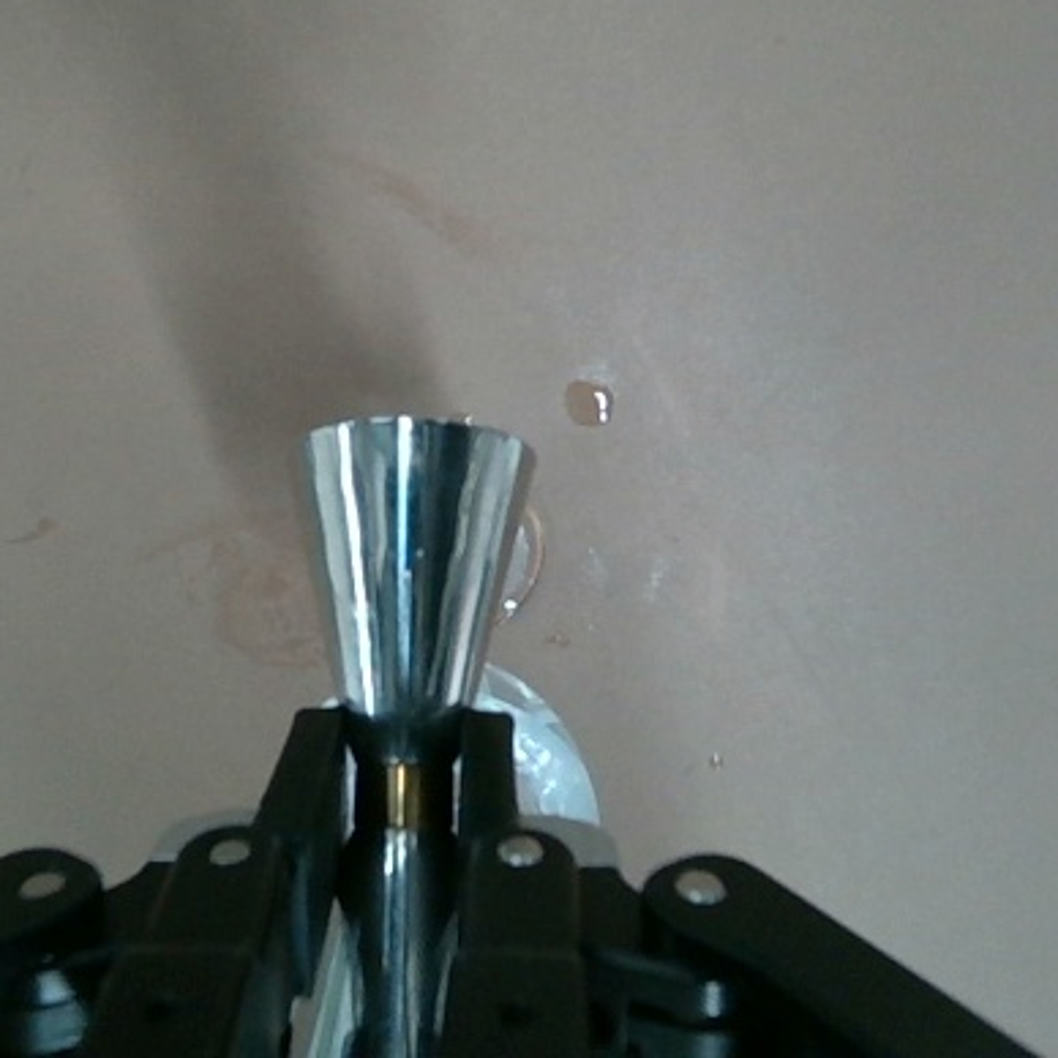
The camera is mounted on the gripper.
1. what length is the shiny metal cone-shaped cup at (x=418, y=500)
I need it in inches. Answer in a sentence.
Along its longest axis, the shiny metal cone-shaped cup at (x=418, y=500) measures 1.8 in.
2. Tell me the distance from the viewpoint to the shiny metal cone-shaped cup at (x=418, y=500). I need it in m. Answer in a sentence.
In camera coordinates, the shiny metal cone-shaped cup at (x=418, y=500) has a depth of 0.149 m.
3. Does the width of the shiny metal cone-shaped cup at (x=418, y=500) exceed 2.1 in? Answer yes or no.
No
